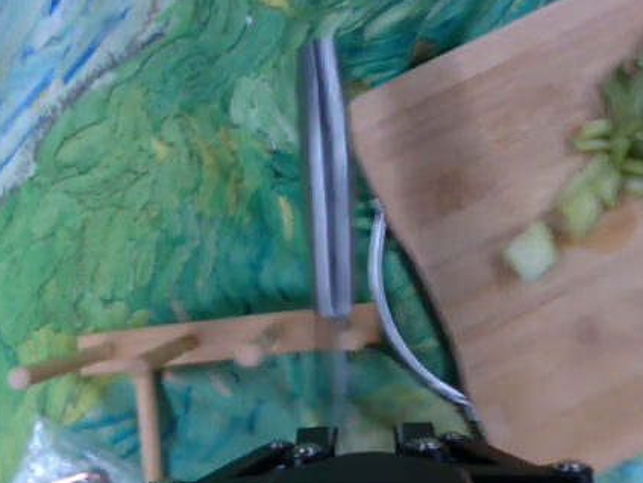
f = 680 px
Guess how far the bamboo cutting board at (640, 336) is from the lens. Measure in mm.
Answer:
342
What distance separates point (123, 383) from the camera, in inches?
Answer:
14.9
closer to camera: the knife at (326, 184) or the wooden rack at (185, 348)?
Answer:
knife
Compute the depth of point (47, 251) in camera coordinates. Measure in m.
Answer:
0.367
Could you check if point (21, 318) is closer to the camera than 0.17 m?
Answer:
No
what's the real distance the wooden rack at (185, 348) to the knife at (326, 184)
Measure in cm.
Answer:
12.1
